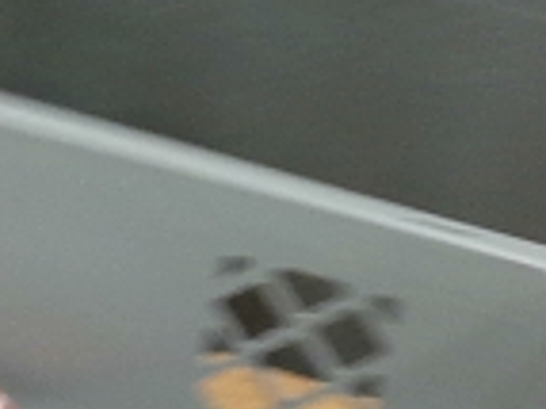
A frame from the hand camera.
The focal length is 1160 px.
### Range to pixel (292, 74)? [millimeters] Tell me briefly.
From the viewpoint of this photo, pixel (292, 74) is 529 mm away.

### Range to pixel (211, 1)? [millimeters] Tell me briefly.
From the viewpoint of this photo, pixel (211, 1) is 523 mm away.

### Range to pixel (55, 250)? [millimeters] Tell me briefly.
From the viewpoint of this photo, pixel (55, 250) is 410 mm away.

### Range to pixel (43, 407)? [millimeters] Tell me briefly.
From the viewpoint of this photo, pixel (43, 407) is 434 mm away.

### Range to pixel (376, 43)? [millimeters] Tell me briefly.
From the viewpoint of this photo, pixel (376, 43) is 518 mm away.

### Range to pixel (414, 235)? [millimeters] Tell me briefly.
From the viewpoint of this photo, pixel (414, 235) is 380 mm away.

